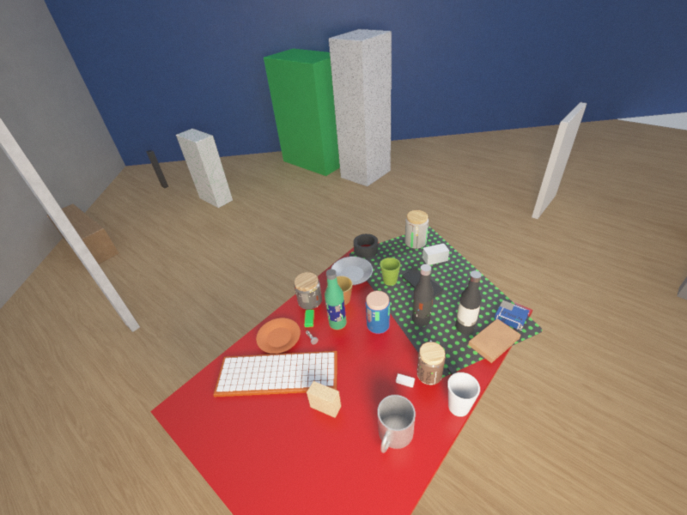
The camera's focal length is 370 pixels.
[INFO] 3D dist the box at (x=324, y=398) to the bottle at (x=335, y=301): 1.0 feet
[INFO] the block at (x=435, y=254) distance from lens: 4.6 feet
[INFO] camera range to the jar at (x=416, y=229): 4.8 feet
[INFO] the bottle at (x=335, y=301) farther than the box at (x=324, y=398) by: 0.6 feet
[INFO] larger camera distance the point at (x=373, y=293) or the point at (x=237, y=328): the point at (x=237, y=328)
